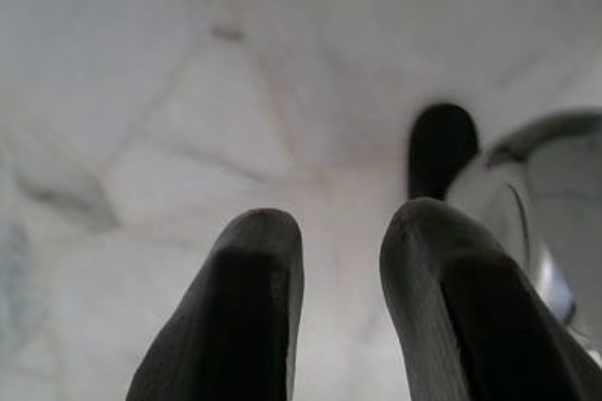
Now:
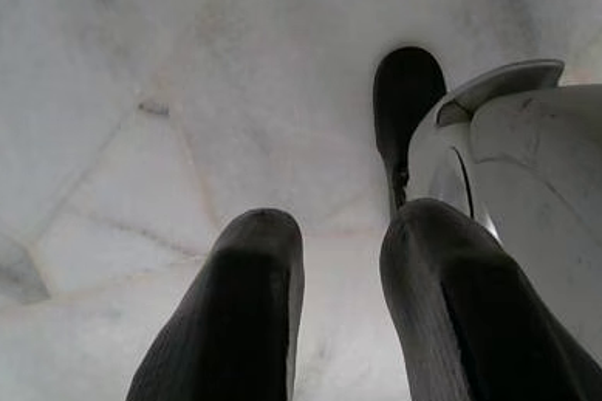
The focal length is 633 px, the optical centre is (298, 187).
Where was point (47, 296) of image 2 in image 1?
[116, 225]
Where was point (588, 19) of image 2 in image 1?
out of view
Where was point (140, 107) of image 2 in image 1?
[213, 32]
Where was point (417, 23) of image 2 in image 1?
out of view
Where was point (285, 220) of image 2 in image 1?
on the gripper
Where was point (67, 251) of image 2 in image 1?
[137, 179]
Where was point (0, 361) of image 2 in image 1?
[68, 292]
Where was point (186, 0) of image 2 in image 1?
out of view
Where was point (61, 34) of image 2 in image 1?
out of view
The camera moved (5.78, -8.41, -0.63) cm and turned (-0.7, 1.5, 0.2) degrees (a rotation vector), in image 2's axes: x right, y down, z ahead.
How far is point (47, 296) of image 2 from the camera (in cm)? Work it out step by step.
Match in image 1: (116, 225)
Lens distortion: small
Without the rotation = (116, 225) rotated by (0.7, -1.5, -0.2) degrees = (98, 218)
Shift in y = 218 − 296 = -78 px
Pixels from centre = 218 − 187 = 31 px
Depth = (focal length × move down − pixels from centre × move ahead) / shift = (633 × (-8.41) − 31 × (-0.63)) / (-78) = (-5323.53 − (-19.53)) / (-78) = -5304 / (-78) = 68.0 cm
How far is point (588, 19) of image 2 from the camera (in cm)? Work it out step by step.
Match in image 1: out of view, so can't triangulate
Estimated depth ≈ 60.3 cm
